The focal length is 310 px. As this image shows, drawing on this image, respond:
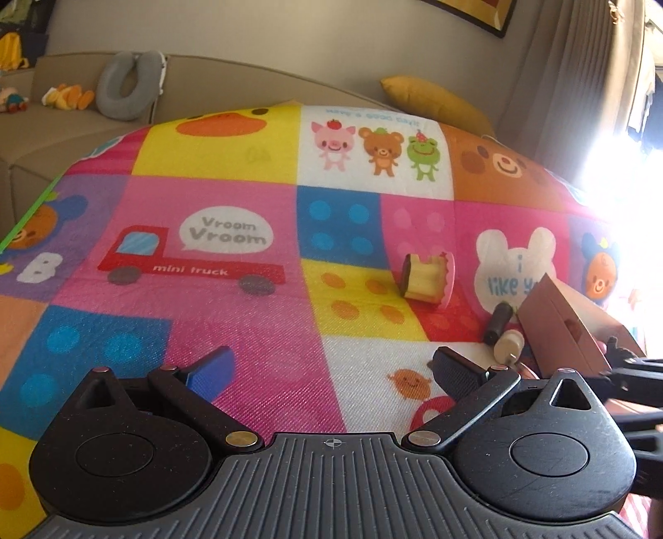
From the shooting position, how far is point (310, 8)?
85.7 cm

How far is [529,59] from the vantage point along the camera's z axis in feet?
2.576

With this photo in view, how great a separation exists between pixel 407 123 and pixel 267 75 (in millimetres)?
723

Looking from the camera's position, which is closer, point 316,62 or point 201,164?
point 201,164

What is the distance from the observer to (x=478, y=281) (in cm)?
35.0

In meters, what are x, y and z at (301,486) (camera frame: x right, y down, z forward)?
(-0.006, 0.039, 0.047)

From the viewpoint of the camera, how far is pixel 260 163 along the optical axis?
321mm

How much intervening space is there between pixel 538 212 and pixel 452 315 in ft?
0.722

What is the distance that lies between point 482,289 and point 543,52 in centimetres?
104.8

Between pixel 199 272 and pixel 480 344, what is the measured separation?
0.250m

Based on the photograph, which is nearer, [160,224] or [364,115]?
[160,224]

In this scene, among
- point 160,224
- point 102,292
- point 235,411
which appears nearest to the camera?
point 235,411

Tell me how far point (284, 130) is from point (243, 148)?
5.3 cm

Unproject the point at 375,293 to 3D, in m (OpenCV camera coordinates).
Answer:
(0.038, 0.017, 0.274)

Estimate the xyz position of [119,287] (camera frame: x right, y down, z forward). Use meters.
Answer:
(-0.151, 0.009, 0.184)

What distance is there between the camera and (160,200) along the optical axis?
0.277 m

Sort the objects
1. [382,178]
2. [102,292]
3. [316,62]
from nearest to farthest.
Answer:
[102,292]
[382,178]
[316,62]

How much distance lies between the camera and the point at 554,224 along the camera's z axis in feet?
1.159

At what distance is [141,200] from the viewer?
0.882ft

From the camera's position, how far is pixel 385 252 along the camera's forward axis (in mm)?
330

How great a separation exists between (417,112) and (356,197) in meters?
0.685

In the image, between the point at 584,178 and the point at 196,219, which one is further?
the point at 584,178

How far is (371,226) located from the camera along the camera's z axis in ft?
1.108
